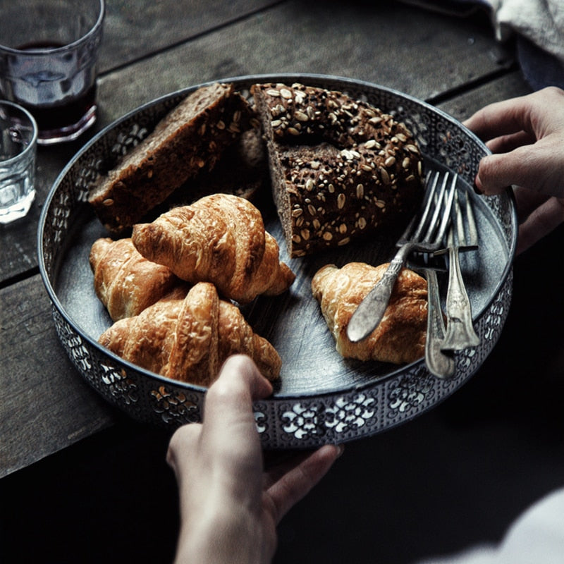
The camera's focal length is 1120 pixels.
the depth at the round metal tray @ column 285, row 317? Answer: 809 mm.
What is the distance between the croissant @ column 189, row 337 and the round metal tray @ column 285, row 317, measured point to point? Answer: 106 mm.
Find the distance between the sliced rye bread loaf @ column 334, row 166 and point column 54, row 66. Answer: 252 mm.
